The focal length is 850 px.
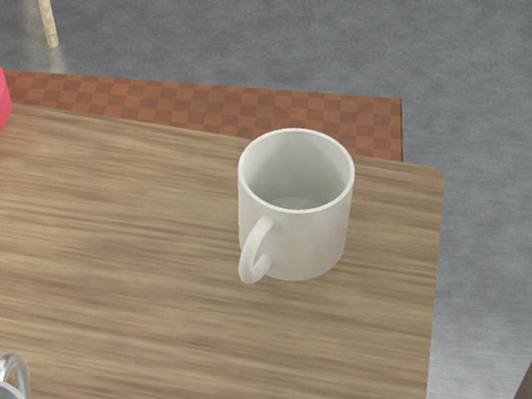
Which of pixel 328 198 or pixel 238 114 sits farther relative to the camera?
pixel 238 114

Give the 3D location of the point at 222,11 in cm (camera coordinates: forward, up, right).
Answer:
(234.9, 52.3, -12.1)

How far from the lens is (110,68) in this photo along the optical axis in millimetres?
2181

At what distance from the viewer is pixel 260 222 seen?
59.8 cm

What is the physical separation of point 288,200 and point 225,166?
0.07 metres

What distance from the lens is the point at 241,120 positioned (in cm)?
77.2

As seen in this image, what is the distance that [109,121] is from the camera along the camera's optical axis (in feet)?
2.51

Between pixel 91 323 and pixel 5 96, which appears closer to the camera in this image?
pixel 91 323

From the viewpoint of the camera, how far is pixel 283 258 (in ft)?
2.07

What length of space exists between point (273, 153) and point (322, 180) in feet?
0.16

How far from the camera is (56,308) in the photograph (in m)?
0.63

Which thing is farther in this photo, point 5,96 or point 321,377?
point 5,96

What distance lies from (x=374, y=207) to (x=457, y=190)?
49.85 inches

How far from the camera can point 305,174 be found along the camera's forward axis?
681 millimetres

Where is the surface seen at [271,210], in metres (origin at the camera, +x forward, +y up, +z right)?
(0.596, -0.008, 0.004)

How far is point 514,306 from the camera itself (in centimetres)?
171.6

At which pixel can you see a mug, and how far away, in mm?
(295, 184), 692 mm

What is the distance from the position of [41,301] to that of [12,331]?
0.102ft
